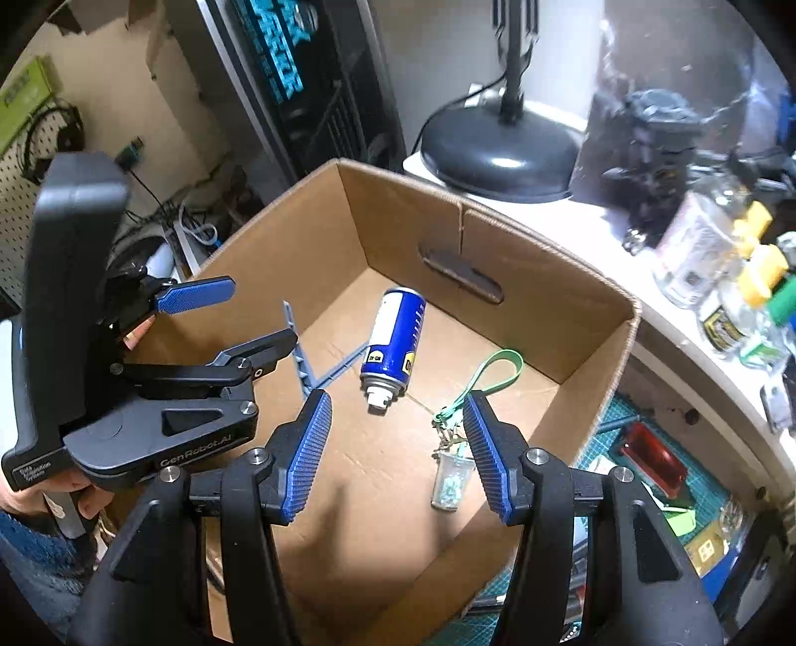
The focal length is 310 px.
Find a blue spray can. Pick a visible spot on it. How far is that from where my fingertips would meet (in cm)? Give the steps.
Where the fingertips would meet: at (397, 404), depth ≈ 12.9 cm
Blue spray can: at (393, 343), depth ≈ 26.7 cm
Ahead = object depth − fingertip depth = 26.7 − 12.9 = 13.8 cm
Right of the fingertips ≈ -0.2 cm
Down from the fingertips ≈ -1.6 cm
Straight-line distance = √(ahead² + right² + down²) = √(13.8² + (-0.2)² + (-1.6)²) = 13.9 cm
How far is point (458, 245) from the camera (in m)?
0.23
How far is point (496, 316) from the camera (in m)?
0.26
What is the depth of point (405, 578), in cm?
19.9
